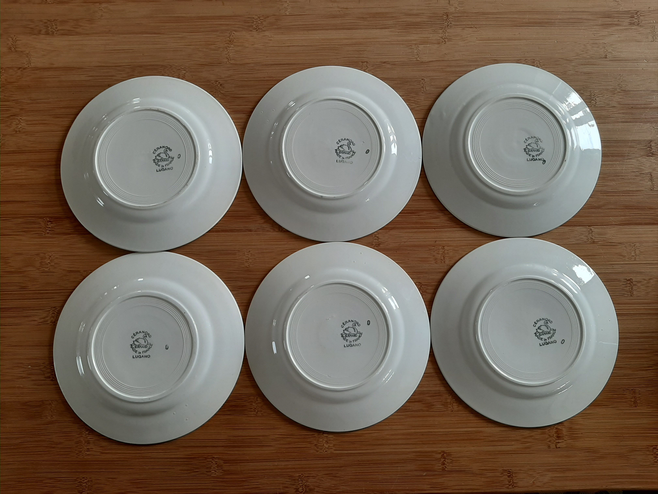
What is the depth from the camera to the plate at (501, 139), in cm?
54.2
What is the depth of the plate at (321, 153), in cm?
54.1
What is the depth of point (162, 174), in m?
0.53
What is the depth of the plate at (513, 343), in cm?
52.0
